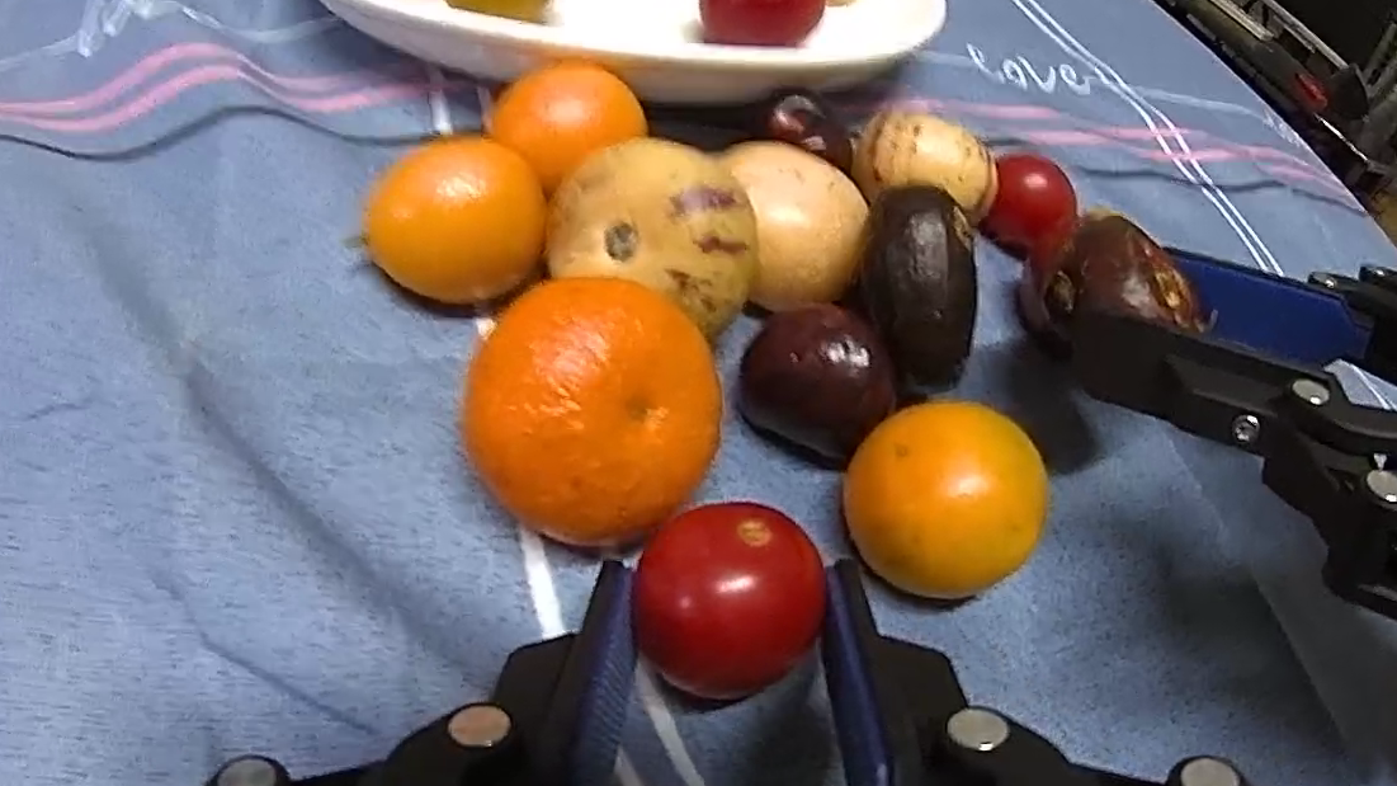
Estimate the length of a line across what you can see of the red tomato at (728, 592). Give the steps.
Physical size: about 3.1 cm
Edge pixels: (728, 502), (728, 704)
Size in pixels = 704 - 502 = 202 px
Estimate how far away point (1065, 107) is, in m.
0.305
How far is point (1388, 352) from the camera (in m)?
0.133
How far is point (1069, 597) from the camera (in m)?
0.152
